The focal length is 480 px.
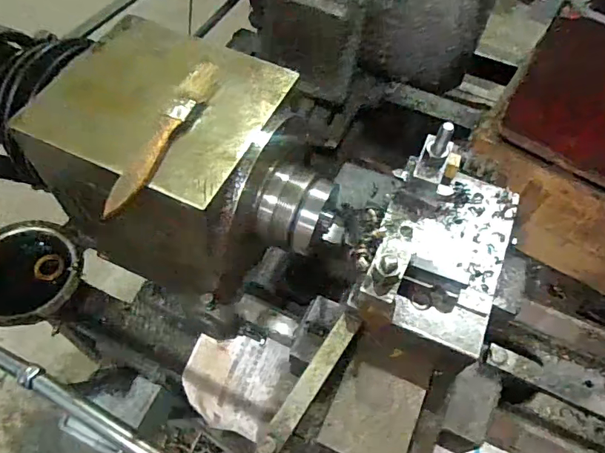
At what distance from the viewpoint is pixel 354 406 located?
0.393 m

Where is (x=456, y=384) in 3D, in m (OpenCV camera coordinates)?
(0.135, 0.139, 0.419)

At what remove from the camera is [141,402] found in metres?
0.594

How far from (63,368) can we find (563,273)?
126.2 cm

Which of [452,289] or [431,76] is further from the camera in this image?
[431,76]

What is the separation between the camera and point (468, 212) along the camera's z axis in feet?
1.477

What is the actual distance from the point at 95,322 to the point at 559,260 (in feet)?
1.983

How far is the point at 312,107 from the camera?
647 mm

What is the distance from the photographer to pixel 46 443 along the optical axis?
1146mm

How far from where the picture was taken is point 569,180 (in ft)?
1.714

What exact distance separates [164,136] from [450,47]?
0.380 meters

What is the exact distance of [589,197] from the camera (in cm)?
52.6

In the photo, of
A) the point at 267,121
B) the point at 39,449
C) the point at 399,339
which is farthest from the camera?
the point at 39,449

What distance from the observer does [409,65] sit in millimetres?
594

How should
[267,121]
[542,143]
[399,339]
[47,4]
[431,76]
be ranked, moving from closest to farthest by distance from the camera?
[267,121], [399,339], [542,143], [431,76], [47,4]

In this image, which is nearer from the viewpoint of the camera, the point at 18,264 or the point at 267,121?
the point at 267,121

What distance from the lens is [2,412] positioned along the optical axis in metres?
1.217

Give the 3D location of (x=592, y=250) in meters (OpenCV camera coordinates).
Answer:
(0.350, 0.029, 0.578)

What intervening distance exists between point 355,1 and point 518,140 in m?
0.237

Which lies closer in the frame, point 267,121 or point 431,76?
point 267,121

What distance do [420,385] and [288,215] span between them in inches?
7.13

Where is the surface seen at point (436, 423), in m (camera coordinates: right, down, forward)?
(0.113, 0.166, 0.402)

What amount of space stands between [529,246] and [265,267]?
352mm
